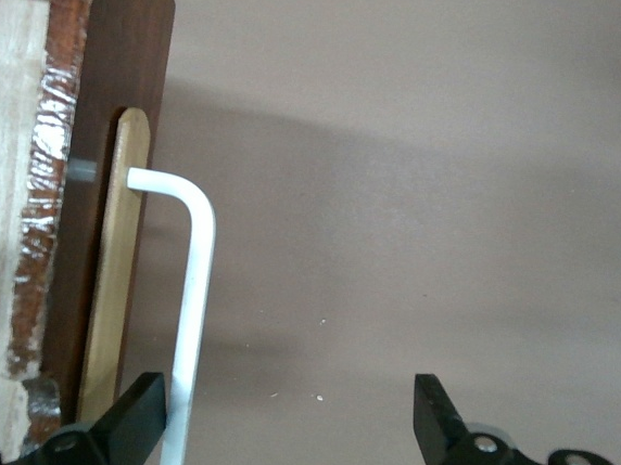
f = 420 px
Operator: The handle near x=189, y=332 vs pixel x=481, y=207, which is nearer the lens?
A: pixel x=481, y=207 B: the handle near x=189, y=332
Robot: B: the handle near x=189, y=332
Operator: What's the camera's distance to pixel x=208, y=147?
A: 29.7cm B: 107.1cm C: 56.4cm D: 203.2cm
Robot: A: 29.7cm
Operator: farther from camera: pixel x=119, y=18 or pixel x=254, y=117?
A: pixel x=119, y=18 B: pixel x=254, y=117
Robot: B: pixel x=254, y=117
Operator: How far away does pixel x=256, y=210 sit from the point where this was shot?
A: 29.9cm B: 45.8cm C: 19.5cm
Robot: A: 29.9cm
Operator: In this picture, how far from the camera is pixel x=571, y=117?
A: 62.3cm B: 31.2cm C: 124.4cm D: 248.3cm
Robot: B: 31.2cm
Operator: please estimate depth for pixel x=464, y=53
A: 15.4cm B: 30.8cm C: 7.7cm D: 61.7cm
Robot: B: 30.8cm
